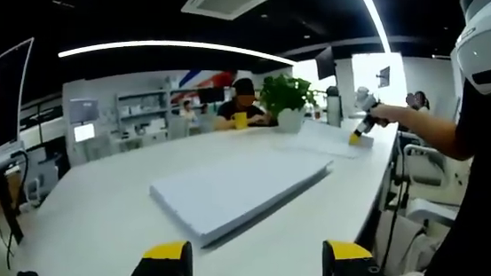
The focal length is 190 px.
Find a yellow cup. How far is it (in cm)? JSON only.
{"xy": [241, 116], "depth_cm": 134.1}
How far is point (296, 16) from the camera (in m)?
2.92
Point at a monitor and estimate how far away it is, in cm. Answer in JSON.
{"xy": [326, 62], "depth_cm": 197.6}
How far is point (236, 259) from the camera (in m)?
0.16
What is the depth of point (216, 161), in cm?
52.4
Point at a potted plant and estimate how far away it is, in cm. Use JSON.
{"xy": [286, 94], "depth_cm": 89.9}
